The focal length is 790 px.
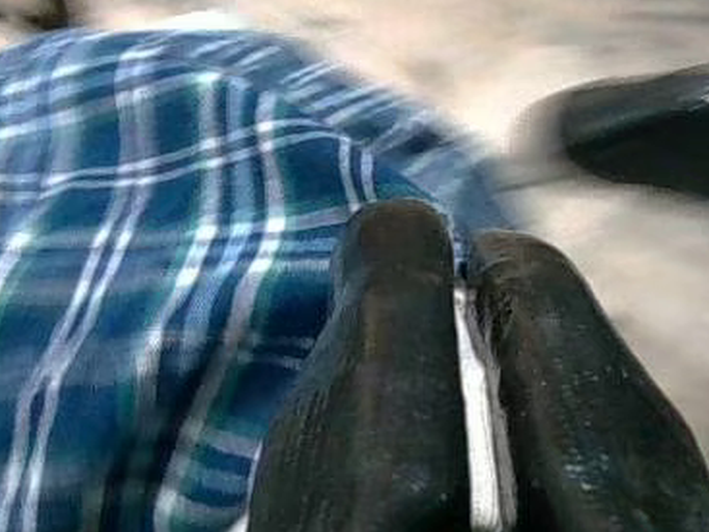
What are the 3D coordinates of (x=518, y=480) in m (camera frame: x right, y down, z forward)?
(0.013, 0.016, 0.062)

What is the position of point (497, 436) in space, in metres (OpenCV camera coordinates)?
(0.012, 0.014, 0.066)

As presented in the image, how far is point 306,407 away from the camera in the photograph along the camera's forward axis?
0.213ft

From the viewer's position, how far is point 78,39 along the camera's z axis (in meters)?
0.228

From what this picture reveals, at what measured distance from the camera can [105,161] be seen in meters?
0.189

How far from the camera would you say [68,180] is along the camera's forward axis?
0.615 feet

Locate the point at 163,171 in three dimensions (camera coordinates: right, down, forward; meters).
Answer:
(-0.045, -0.022, 0.184)

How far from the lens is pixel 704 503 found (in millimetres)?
58

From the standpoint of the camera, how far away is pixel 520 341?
69mm

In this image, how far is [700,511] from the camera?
5.8 cm

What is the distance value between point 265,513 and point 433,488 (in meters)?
0.014

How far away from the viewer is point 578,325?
70mm

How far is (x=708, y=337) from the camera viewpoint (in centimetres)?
108.5

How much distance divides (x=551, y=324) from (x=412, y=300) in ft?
0.041
